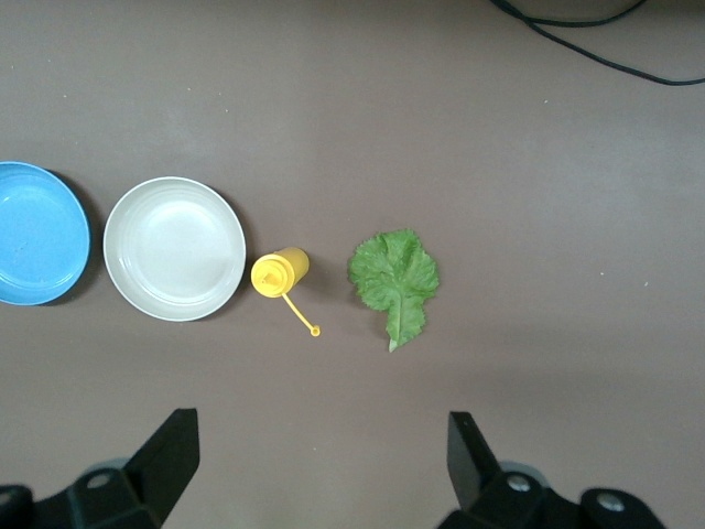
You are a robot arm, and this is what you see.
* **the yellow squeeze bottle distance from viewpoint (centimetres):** 45
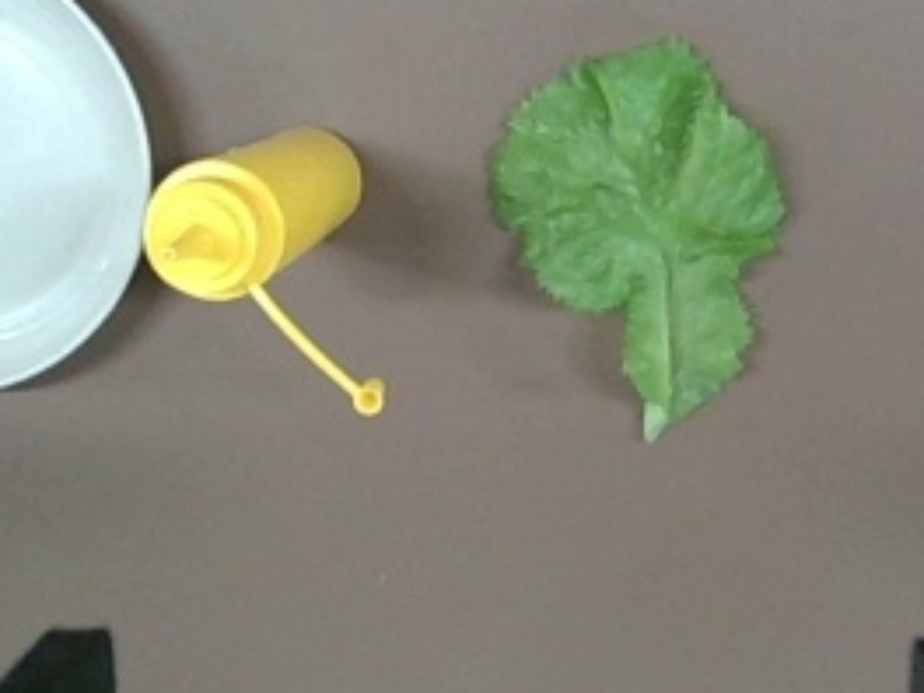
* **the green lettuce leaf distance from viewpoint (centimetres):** 57
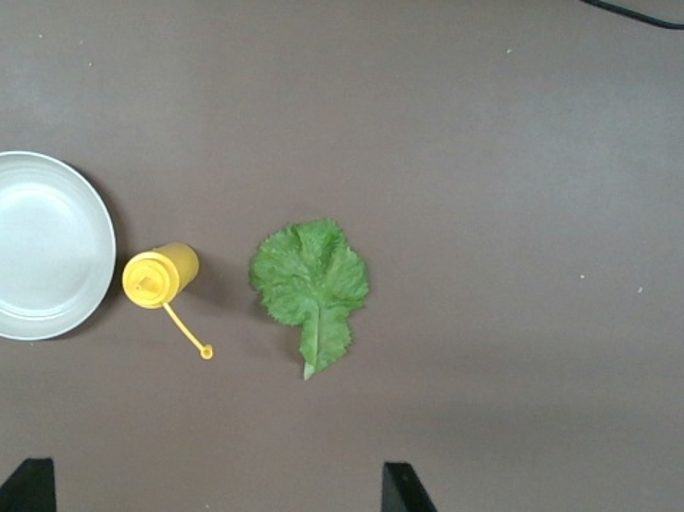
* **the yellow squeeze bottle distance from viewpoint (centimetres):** 45
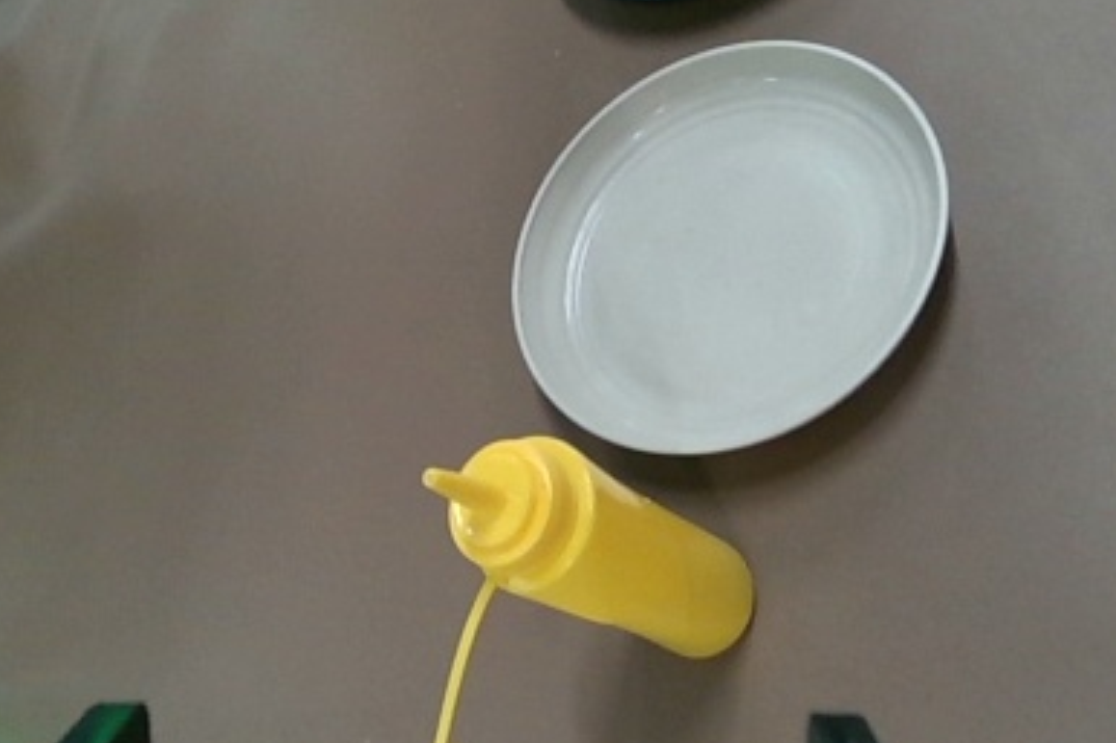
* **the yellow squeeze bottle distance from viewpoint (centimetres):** 31
